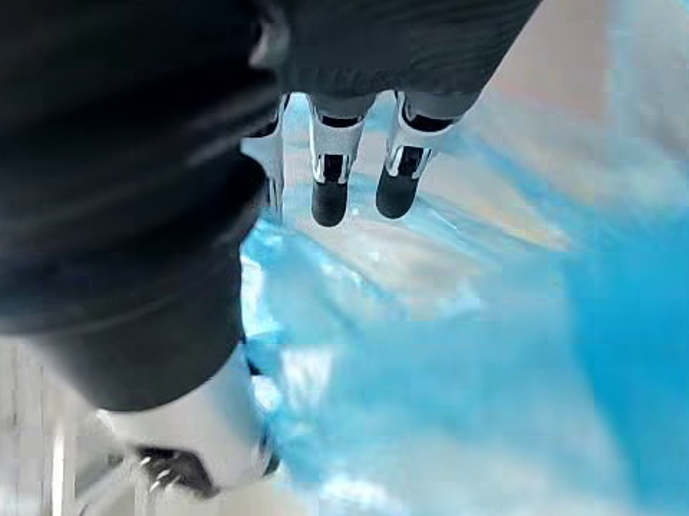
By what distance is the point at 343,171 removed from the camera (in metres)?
0.148

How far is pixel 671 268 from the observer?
6.39 inches

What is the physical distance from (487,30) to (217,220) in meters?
0.049

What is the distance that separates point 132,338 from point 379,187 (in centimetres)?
11.0

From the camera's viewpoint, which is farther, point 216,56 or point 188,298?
point 188,298

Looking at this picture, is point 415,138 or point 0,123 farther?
point 415,138

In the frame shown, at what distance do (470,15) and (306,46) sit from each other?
0.023 meters

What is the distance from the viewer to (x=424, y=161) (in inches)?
5.69

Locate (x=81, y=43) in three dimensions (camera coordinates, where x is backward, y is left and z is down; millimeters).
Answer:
(-39, 25, -20)

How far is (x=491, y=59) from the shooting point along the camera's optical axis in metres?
0.073

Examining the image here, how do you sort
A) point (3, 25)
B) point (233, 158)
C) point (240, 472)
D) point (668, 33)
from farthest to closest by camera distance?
point (668, 33) → point (240, 472) → point (233, 158) → point (3, 25)

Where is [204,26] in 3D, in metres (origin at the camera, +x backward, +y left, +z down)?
(-0.045, 0.015, -0.025)

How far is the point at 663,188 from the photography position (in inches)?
6.51

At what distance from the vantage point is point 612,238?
171 mm

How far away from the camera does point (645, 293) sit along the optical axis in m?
0.165

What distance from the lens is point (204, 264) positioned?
2.58 inches

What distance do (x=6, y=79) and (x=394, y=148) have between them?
4.39 inches

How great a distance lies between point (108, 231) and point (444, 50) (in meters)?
0.057

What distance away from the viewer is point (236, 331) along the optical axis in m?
0.093

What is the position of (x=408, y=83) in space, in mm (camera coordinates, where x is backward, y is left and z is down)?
(-79, -11, -32)

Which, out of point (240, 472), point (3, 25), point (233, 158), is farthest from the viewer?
point (240, 472)

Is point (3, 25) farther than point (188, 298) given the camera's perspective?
No

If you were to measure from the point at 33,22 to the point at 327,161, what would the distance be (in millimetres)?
108
